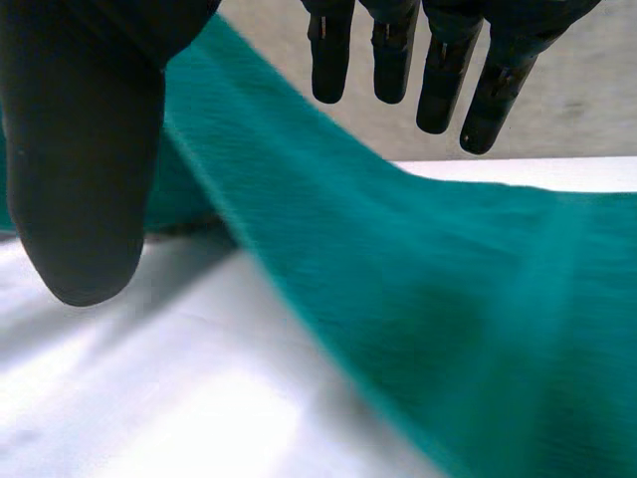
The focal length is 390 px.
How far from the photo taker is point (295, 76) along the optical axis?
2.575 ft

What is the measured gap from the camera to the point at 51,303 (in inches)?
14.47

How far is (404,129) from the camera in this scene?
715 millimetres

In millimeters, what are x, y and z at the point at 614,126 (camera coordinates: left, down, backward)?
(-430, -156, -558)

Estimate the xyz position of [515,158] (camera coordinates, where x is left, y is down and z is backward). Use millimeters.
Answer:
(-327, -126, -638)

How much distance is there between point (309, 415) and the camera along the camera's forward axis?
0.689 ft

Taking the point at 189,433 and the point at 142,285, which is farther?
the point at 142,285

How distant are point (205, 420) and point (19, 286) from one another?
0.320m

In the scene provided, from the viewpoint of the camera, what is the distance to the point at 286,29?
75.8cm

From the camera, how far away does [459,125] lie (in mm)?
662

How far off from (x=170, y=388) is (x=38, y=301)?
0.218 meters

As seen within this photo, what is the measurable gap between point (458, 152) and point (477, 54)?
0.158 meters

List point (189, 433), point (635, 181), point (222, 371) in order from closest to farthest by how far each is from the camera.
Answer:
point (189, 433) → point (222, 371) → point (635, 181)

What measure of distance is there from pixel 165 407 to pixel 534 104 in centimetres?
63.8

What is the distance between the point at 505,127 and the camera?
0.629 m

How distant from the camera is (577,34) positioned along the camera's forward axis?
53.9 centimetres

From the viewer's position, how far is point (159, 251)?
1.427 feet

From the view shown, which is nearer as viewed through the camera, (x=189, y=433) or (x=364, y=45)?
(x=189, y=433)

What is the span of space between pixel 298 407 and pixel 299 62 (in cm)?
70.5

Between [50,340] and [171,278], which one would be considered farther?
[171,278]

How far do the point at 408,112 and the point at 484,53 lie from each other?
149 millimetres

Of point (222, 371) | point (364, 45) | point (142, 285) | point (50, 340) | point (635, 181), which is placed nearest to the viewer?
point (222, 371)

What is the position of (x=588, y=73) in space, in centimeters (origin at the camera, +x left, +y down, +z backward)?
(-38.7, -23.0, -54.9)
